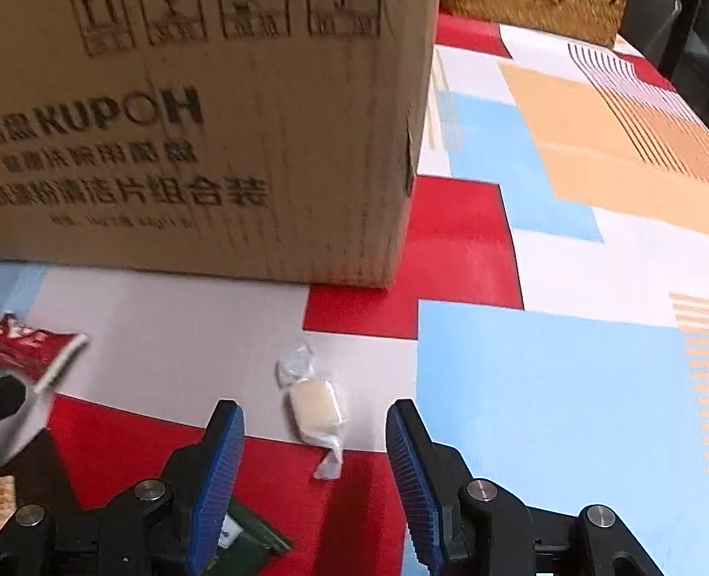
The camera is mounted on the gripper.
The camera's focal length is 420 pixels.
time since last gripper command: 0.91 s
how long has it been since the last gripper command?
it's been 0.91 s since the last gripper command.

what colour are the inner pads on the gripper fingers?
the inner pads are blue.

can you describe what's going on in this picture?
a black gripper with two open fingers is reaching over a table covered in a colourful geometric pattern. a small wrapped sweet lies between the fingers, with a large printed box behind it. a few other packets are partly visible at the lower left.

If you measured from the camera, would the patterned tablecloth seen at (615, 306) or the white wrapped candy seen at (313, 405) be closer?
white wrapped candy

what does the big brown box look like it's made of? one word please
cardboard

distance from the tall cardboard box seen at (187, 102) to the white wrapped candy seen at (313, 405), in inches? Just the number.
4.3

